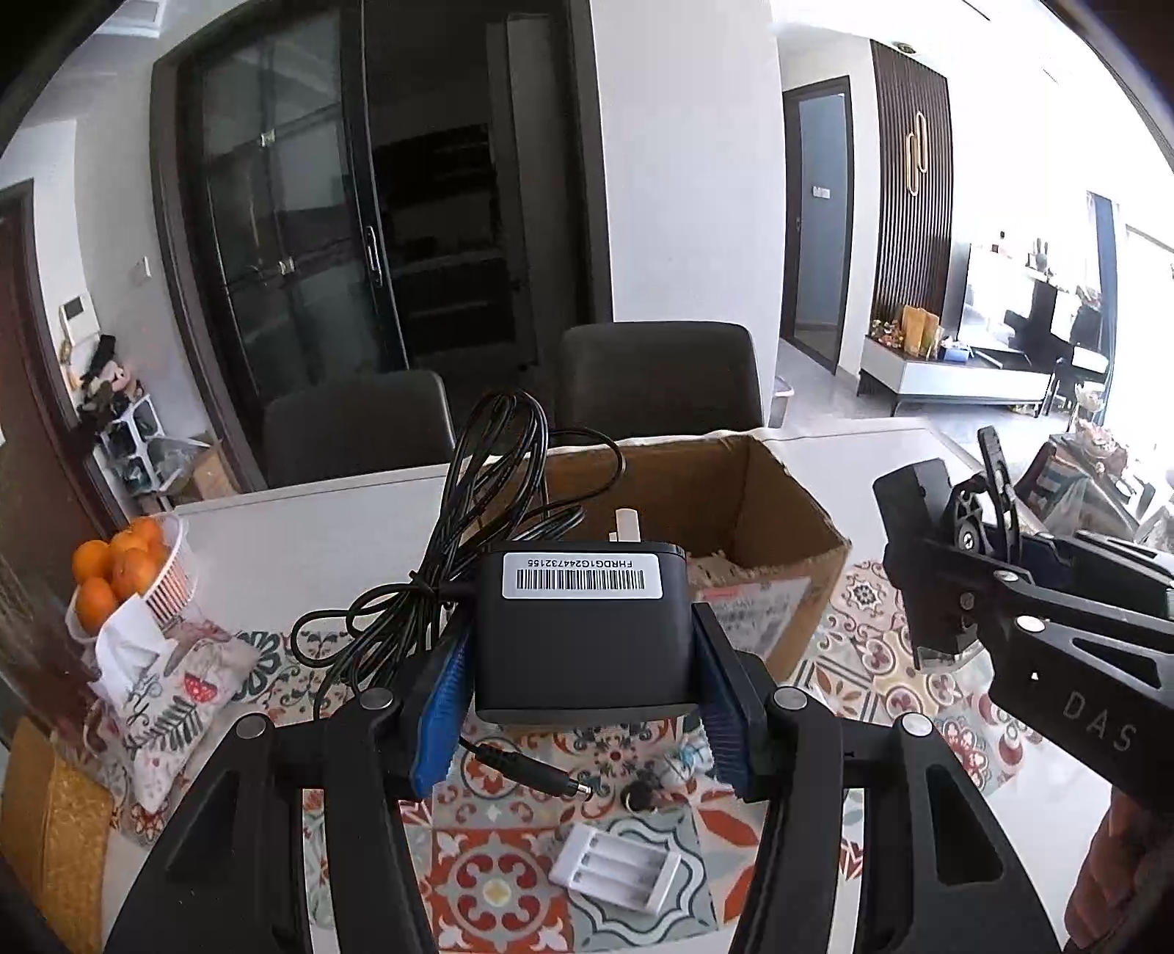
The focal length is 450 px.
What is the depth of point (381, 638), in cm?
10.6
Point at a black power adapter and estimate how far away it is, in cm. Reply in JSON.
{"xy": [585, 630], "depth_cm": 9.7}
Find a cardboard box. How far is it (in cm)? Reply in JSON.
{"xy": [703, 494], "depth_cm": 37.0}
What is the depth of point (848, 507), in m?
0.50
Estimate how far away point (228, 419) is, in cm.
137.4
